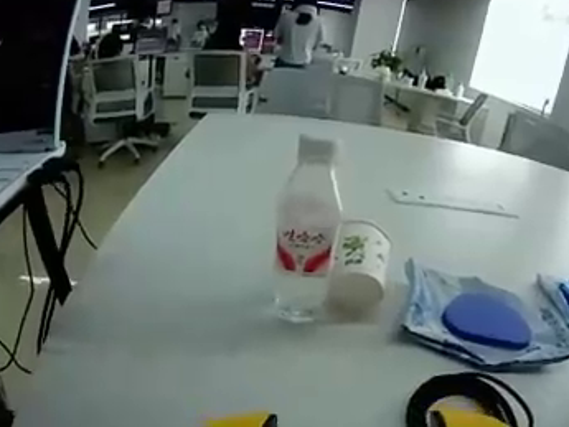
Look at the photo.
Q1. Estimate the real-world distance between the paper cup near (362, 266) and the blue wipes pack near (485, 315). In cm, please.
A1. 16

Q2. Distance from the spot at pixel (409, 30) to the spot at pixel (517, 266) (cm)?
A2. 700

Q3. Which is the closer of the two, the spot at pixel (409, 30) or the blue wipes pack near (485, 315)?
A3. blue wipes pack near (485, 315)

Q4. The spot at pixel (165, 139) and the spot at pixel (249, 101): distance (cm)?
A4. 112

